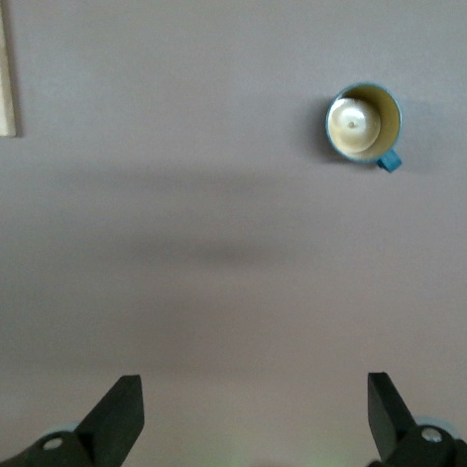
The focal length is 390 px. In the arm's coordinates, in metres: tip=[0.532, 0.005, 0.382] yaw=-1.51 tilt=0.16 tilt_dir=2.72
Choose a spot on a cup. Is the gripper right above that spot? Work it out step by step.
Cup: at (364, 119)
Where the gripper would land: (292, 211)
Gap right in the picture ≈ 0.096 m
Gap up in the picture ≈ 0.122 m
Picture right, in the arm's axes = (cos(yaw), sin(yaw)) = (cos(-1.51), sin(-1.51)) = (0.061, -0.998)
Picture up, in the arm's axes = (-sin(yaw), cos(yaw)) = (0.998, 0.061)
Move = gap right × picture right + gap up × picture up = 0.096 × (0.061, -0.998) + 0.122 × (0.998, 0.061) = (0.128, -0.088) m
New position = tip + move = (0.532, 0.005) + (0.128, -0.088) = (0.660, -0.083) m
Distance to move = √(0.128² + (-0.088)²) = 0.155 m
Lined up (within 0.02 m)? 0.155 ≥ 0.02, so no
